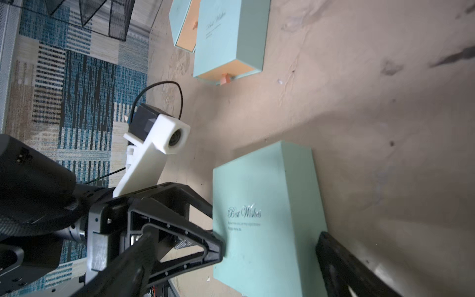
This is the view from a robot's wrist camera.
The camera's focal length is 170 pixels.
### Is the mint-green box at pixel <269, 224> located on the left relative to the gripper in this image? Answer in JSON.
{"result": false}

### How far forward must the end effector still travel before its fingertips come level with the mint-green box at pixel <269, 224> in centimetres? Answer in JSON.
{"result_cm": 1.2}

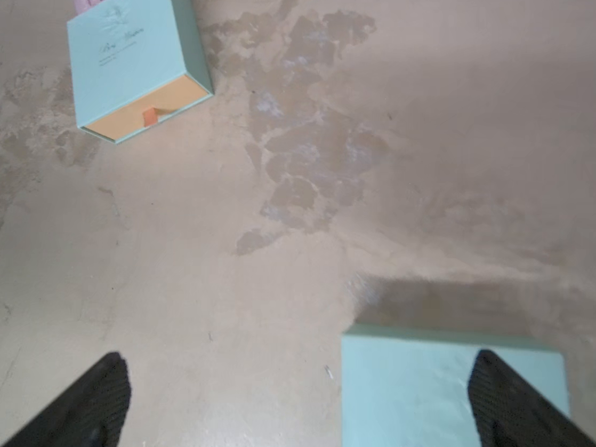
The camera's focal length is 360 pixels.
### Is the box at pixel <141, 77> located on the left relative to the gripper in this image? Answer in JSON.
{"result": true}

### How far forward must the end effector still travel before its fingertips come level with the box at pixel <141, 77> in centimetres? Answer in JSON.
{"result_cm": 19.2}

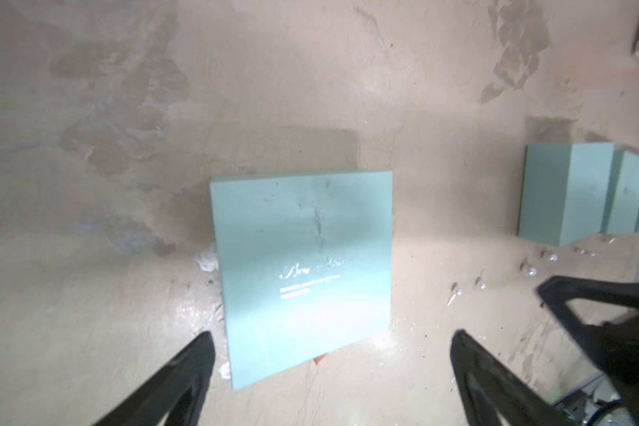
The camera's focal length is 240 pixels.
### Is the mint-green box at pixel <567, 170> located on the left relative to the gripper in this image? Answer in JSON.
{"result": false}

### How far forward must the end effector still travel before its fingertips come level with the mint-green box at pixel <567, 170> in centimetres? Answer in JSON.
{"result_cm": 14.7}

